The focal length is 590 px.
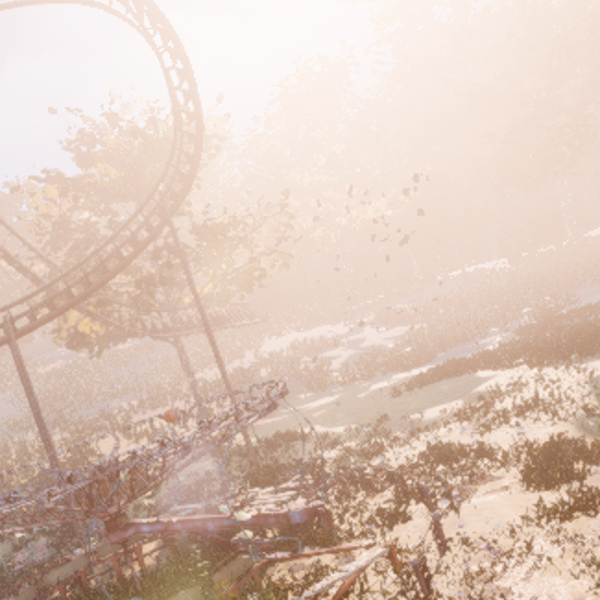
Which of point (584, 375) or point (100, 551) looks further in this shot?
point (584, 375)

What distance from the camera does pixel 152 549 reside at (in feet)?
64.4

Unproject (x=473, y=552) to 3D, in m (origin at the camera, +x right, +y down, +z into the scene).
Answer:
(3.14, 4.76, 11.11)

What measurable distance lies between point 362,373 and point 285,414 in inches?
261

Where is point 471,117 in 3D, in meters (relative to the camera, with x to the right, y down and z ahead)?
(21.23, -22.92, 84.63)

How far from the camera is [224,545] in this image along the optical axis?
46.3ft

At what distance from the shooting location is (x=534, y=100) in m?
57.1

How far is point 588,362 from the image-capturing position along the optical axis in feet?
72.6

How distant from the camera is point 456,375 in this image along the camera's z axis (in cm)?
2893

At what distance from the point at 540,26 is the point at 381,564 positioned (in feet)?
205

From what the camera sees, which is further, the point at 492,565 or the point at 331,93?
the point at 331,93

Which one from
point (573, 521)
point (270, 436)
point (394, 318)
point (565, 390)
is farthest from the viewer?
point (394, 318)

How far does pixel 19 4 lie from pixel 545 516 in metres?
28.0

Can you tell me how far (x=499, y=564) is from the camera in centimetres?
1039

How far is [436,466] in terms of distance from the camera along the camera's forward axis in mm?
17321

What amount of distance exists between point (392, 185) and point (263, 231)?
3224cm

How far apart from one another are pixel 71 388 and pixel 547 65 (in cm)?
5476

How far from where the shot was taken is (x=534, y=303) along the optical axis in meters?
46.5

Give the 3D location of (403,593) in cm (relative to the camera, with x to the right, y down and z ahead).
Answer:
(160, 474, 933)

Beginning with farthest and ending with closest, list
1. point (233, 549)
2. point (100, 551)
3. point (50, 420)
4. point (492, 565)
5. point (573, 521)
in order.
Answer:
point (50, 420) > point (100, 551) > point (233, 549) > point (573, 521) > point (492, 565)

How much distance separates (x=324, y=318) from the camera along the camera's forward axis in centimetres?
6741

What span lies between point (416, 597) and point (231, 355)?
47.6 m

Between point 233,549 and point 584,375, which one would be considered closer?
point 233,549
